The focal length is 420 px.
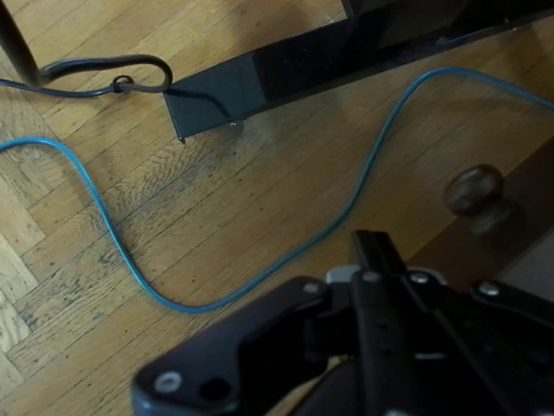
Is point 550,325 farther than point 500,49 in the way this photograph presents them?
No

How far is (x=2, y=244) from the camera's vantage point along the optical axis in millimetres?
677

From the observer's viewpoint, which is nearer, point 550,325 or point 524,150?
point 550,325

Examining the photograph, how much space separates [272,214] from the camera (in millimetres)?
666

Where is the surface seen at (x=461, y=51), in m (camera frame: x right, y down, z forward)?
(0.294, -0.250, 0.667)

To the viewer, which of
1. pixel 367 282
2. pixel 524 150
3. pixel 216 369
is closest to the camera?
pixel 216 369

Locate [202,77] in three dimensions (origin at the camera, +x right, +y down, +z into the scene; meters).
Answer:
(-0.095, -0.166, 0.543)

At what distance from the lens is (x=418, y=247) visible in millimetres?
657

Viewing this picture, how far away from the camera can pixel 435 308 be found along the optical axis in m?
0.105

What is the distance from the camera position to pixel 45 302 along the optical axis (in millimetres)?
671

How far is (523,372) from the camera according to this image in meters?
0.078

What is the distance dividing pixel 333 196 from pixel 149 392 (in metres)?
0.597

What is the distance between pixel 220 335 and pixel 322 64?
482 mm

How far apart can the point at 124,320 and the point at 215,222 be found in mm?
206

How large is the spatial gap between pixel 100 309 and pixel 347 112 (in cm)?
49.4

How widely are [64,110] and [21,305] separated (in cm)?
31.3

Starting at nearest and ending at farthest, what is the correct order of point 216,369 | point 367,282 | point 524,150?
point 216,369 < point 367,282 < point 524,150

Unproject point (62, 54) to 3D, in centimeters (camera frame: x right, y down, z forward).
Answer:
(-33.9, -24.3, 68.4)

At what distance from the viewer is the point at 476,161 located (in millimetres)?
662

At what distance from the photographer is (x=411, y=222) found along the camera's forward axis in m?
0.660

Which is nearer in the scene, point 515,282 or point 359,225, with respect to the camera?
point 515,282

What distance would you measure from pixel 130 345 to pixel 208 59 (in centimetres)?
46.3

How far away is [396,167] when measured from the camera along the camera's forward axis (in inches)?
26.17
